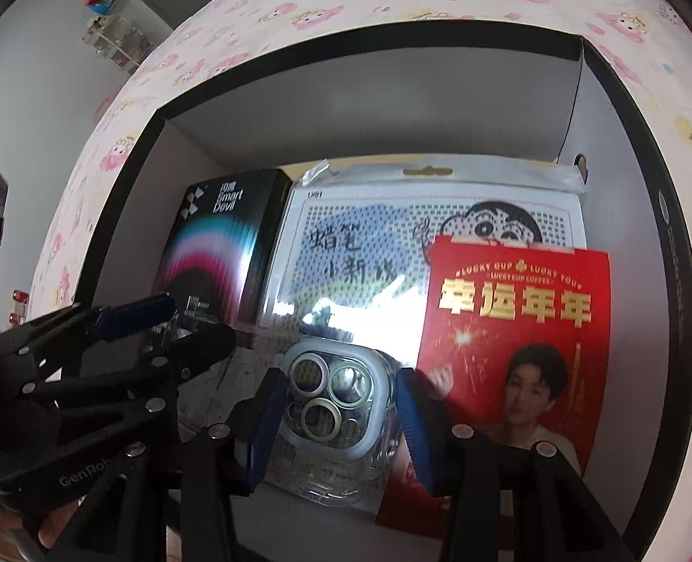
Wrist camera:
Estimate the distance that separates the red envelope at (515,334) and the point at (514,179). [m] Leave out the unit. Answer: 0.085
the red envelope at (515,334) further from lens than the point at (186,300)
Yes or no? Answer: no
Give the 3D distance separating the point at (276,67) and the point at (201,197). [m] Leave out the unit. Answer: 0.118
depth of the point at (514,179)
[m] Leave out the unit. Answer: 0.135
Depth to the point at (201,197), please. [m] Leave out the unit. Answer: 0.208
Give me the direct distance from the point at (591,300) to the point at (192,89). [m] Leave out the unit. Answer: 0.271
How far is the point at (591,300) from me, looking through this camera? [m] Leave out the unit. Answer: 0.095
